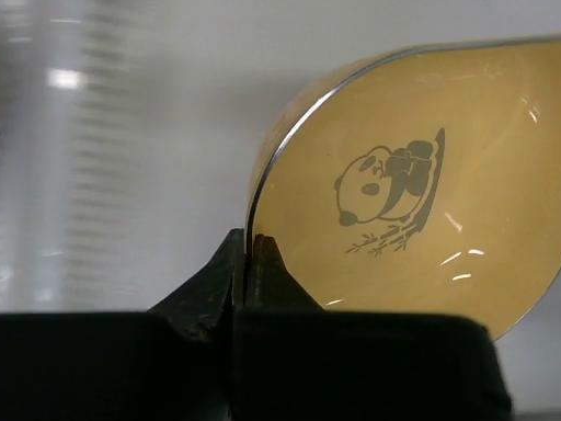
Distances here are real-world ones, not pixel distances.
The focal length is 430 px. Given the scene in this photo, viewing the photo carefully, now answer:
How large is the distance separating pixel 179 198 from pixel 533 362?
1.329 ft

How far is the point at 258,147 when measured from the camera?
306 mm

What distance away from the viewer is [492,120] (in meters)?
0.184

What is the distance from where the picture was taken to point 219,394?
6.2 cm

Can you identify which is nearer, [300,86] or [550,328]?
[300,86]

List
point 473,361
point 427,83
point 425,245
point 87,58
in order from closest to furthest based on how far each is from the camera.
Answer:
point 473,361 < point 427,83 < point 425,245 < point 87,58

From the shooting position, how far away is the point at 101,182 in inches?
11.04

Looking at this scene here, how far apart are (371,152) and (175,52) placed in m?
0.165

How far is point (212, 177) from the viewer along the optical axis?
302mm

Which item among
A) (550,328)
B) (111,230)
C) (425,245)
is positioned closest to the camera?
(425,245)

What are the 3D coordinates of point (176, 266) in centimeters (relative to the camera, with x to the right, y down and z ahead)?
(-7.5, 4.1, 31.1)

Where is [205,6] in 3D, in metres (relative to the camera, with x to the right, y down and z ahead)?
(-0.049, -0.133, 0.272)

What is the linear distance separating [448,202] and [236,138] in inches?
6.15

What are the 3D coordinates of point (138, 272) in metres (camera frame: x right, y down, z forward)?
(-0.101, 0.044, 0.304)

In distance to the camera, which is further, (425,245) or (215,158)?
(215,158)

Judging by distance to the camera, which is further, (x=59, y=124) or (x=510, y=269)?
(x=59, y=124)

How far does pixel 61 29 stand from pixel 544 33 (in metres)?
0.371

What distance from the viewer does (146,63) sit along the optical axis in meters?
0.270

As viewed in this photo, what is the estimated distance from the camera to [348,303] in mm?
192

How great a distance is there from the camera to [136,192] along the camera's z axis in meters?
0.289

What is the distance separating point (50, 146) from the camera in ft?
0.871

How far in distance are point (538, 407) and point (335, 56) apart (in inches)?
17.43

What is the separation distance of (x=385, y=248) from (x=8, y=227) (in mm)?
233
